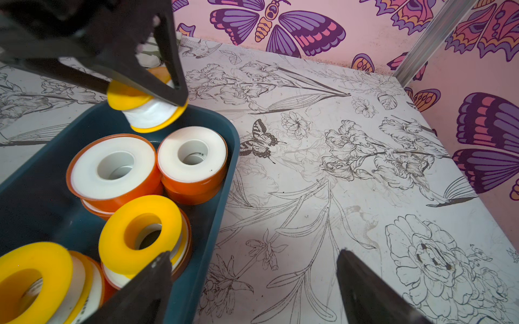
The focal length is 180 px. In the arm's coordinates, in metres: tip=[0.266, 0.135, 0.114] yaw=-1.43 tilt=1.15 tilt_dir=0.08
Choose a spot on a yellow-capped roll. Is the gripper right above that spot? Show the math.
Yellow-capped roll: at (152, 211)
Going straight down, the gripper lands at: (241, 289)
Offset right in the picture ≈ -0.083 m
Offset up in the picture ≈ 0.044 m
Picture right, in the arm's axes = (cos(yaw), sin(yaw)) = (cos(-1.43), sin(-1.43)) = (0.140, -0.990)
Picture up, in the arm's axes = (-sin(yaw), cos(yaw)) = (0.990, 0.140)
Move = offset right × picture right + offset up × picture up = -0.083 × (0.140, -0.990) + 0.044 × (0.990, 0.140) = (0.032, 0.088) m
Target = tip + move = (0.266, 0.135) + (0.032, 0.088) = (0.298, 0.223) m
Length of the move = √(0.032² + 0.088²) = 0.094 m
Lined up (within 0.02 m)? 0.094 ≥ 0.02, so no
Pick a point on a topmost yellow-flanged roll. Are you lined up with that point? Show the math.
Topmost yellow-flanged roll: at (127, 98)
Going straight down, the gripper lands at: (241, 289)
Offset right in the picture ≈ -0.102 m
Offset up in the picture ≈ 0.099 m
Picture right, in the arm's axes = (cos(yaw), sin(yaw)) = (cos(-1.43), sin(-1.43)) = (0.140, -0.990)
Picture up, in the arm's axes = (-sin(yaw), cos(yaw)) = (0.990, 0.140)
Move = offset right × picture right + offset up × picture up = -0.102 × (0.140, -0.990) + 0.099 × (0.990, 0.140) = (0.084, 0.115) m
Target = tip + move = (0.266, 0.135) + (0.084, 0.115) = (0.350, 0.250) m
Length of the move = √(0.084² + 0.115²) = 0.142 m
Lined up (within 0.02 m)? 0.142 ≥ 0.02, so no
